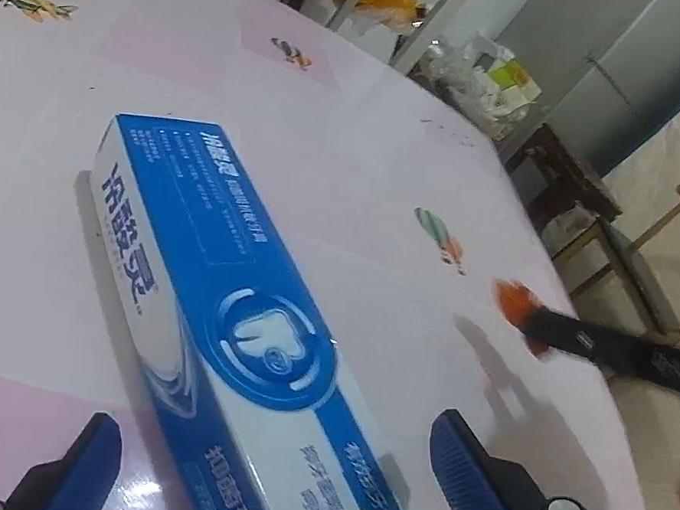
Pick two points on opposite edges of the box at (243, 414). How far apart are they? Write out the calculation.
Real size ≈ 5.4 cm
Edges: (170, 446), (348, 370)
Size in pixels = √((348 - 170)² + (446 - 370)²) = 194 px
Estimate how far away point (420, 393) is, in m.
0.197
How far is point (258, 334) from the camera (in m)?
0.125
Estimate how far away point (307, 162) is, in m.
0.265
